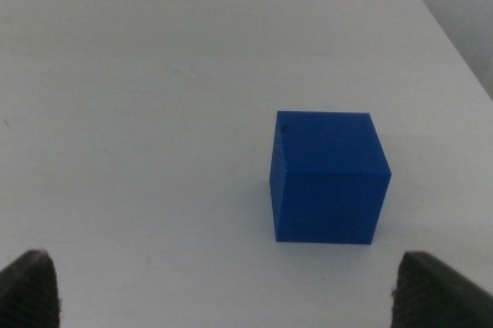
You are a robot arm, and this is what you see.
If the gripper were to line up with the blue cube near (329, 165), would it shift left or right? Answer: Right, I think.
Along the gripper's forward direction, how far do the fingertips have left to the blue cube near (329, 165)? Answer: 6.0 inches ahead.
